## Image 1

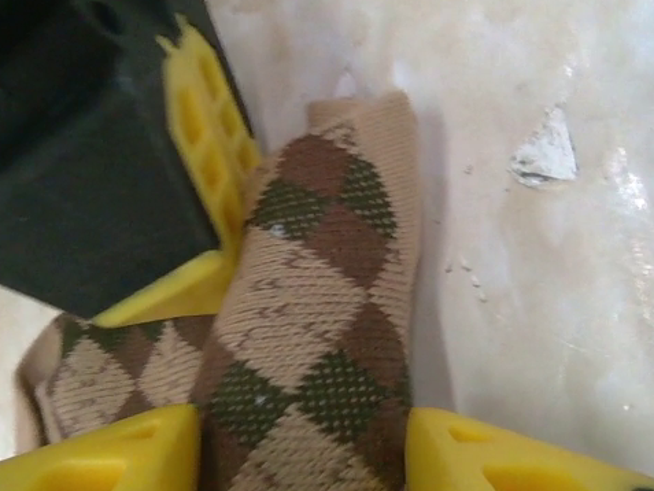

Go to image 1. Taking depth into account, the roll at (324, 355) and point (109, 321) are 4.8 cm apart.
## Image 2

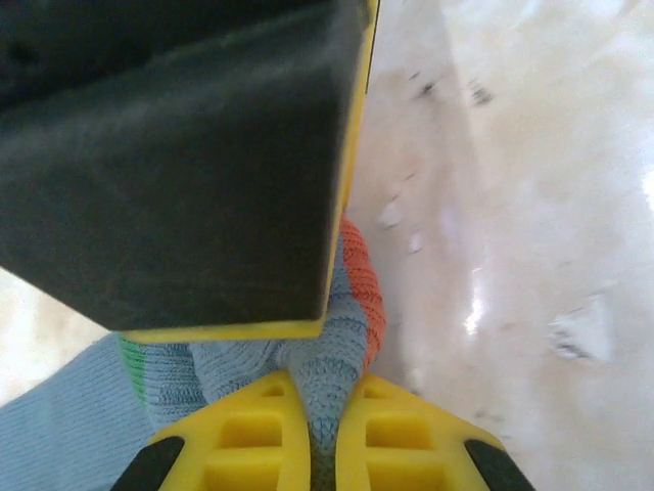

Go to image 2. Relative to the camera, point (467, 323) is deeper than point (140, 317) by 4.3 cm.
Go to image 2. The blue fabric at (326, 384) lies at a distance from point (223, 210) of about 4.7 cm.
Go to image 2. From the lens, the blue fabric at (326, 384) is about 7.7 cm away.
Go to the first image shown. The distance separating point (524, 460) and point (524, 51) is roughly 8.7 cm.
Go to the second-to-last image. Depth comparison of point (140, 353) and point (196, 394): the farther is point (140, 353).
